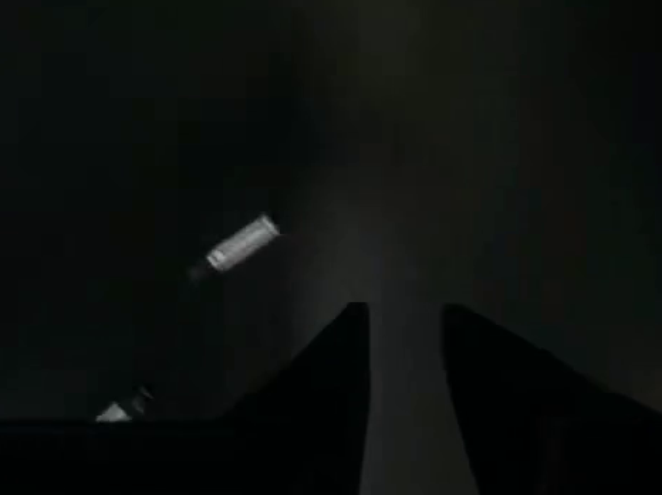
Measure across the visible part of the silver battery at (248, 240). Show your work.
True size ≈ 3.4 cm
Endpoints: (210, 266), (273, 224)
Size in pixels = √((273 - 210)² + (266 - 224)²) = 76 px
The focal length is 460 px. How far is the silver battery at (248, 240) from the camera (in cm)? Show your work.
Depth = focal length × true size / size in pixels = 460 × 3.4 / 76 = 20.6 cm
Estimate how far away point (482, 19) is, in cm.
19.3
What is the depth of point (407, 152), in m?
0.204
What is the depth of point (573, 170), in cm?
22.0
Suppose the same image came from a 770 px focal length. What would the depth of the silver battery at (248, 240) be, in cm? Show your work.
Depth = focal length × true size / size in pixels = 770 × 3.4 / 76 = 34.4 cm
